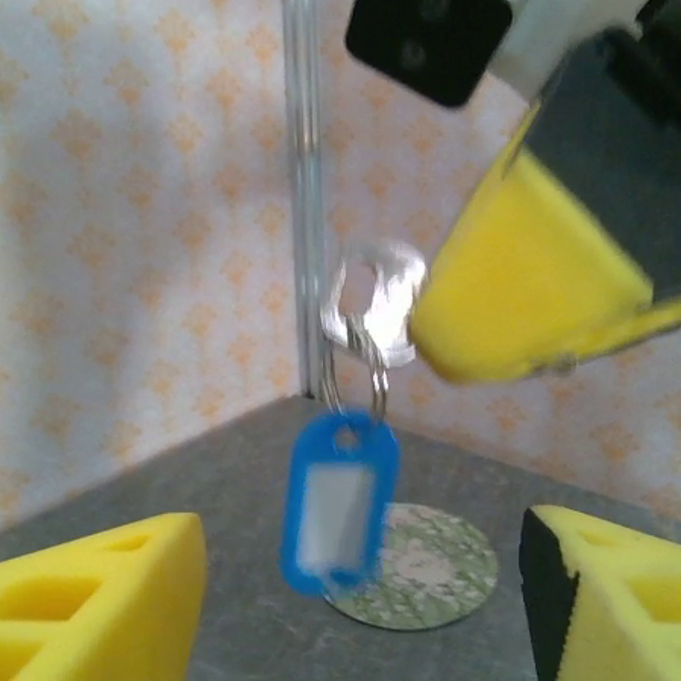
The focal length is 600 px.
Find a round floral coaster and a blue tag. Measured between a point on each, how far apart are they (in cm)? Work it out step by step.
Round floral coaster: at (439, 558), depth ≈ 58.1 cm
Blue tag: at (345, 467), depth ≈ 10.0 cm
Offset in the image plane ≈ 22.7 cm
Depth offset = 58.1 - 10.0 = 48.1 cm
Total distance = sqrt(offset in the image plane^2 + depth offset^2) = sqrt(22.7^2 + 48.1^2) = 53.2 cm
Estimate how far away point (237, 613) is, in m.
0.519
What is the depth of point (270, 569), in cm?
57.2
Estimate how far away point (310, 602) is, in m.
0.529
